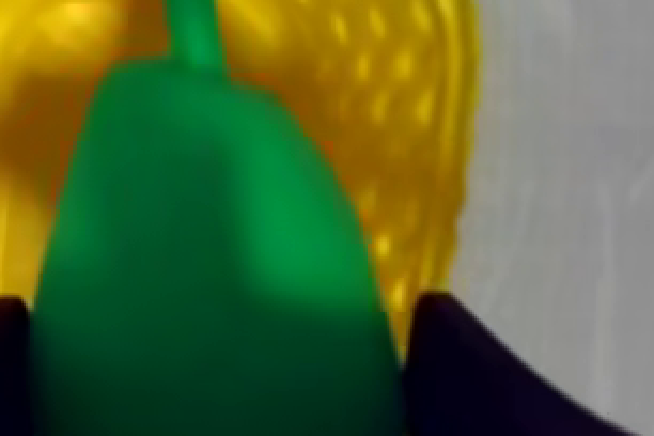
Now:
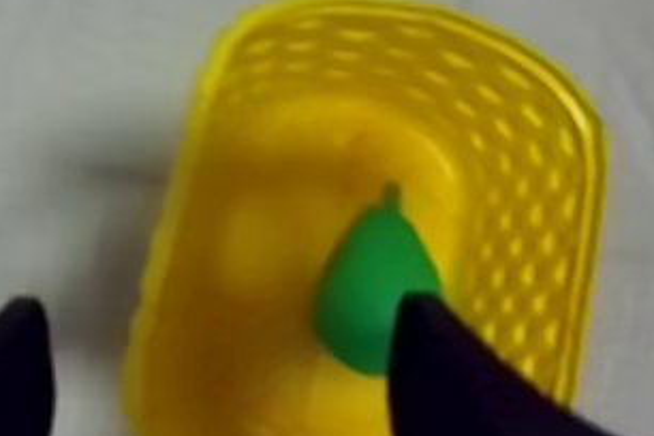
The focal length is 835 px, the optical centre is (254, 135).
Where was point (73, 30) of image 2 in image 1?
out of view
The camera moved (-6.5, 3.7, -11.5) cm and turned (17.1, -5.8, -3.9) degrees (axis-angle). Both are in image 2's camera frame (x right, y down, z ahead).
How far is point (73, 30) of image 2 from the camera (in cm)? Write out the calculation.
Same point in image 1: out of view, so can't triangulate
Depth ≈ 42.4 cm
